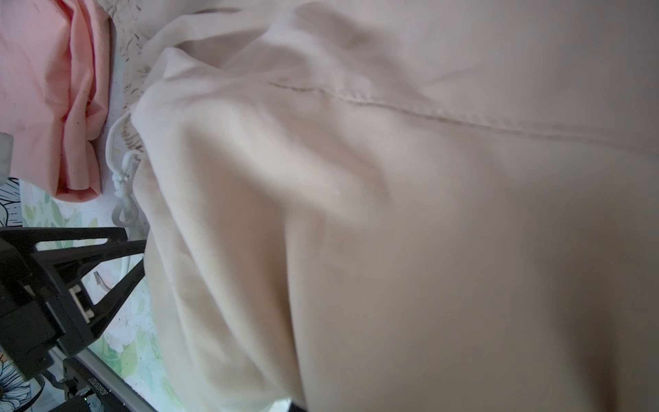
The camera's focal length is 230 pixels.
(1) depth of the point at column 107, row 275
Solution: 29.1 centimeters
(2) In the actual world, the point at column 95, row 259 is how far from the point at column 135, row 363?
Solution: 19.7 centimeters
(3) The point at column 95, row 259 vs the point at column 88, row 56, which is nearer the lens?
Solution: The point at column 95, row 259
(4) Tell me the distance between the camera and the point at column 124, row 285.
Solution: 18.5 centimeters
